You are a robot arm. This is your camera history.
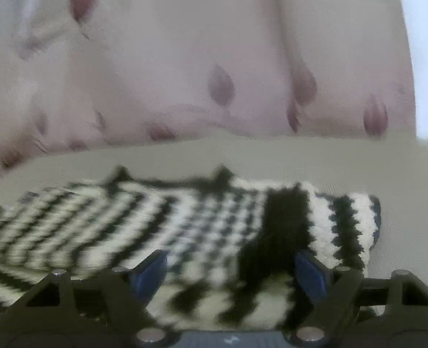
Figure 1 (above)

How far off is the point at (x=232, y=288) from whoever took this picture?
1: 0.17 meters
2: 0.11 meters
1: 0.17 meters
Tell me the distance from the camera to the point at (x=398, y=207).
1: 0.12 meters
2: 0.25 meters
2: 0.25 meters
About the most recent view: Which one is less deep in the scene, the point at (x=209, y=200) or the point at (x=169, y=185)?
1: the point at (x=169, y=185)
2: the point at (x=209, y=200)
2: the point at (x=209, y=200)
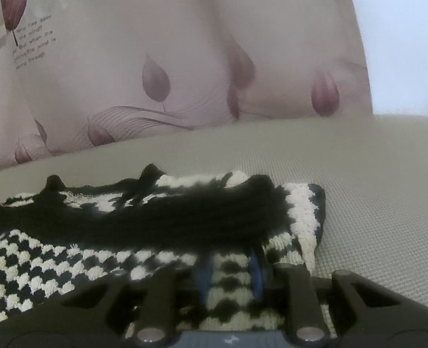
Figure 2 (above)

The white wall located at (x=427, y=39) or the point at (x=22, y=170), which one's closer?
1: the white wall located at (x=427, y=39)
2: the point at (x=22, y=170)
1: the white wall located at (x=427, y=39)
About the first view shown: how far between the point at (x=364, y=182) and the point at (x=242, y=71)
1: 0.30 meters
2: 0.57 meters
1: 0.30 meters
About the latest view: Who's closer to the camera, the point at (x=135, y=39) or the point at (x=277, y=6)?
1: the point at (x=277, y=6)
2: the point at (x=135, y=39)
1: the point at (x=277, y=6)
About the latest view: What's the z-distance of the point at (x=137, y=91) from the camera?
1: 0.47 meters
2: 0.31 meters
1: 0.47 meters
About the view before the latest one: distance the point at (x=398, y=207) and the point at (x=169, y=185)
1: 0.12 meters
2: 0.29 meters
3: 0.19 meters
2: 0.29 meters
